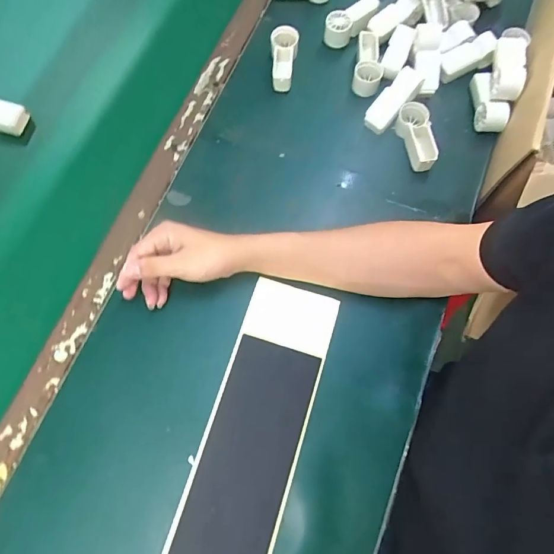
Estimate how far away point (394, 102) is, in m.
0.54
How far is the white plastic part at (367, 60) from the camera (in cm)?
59.2
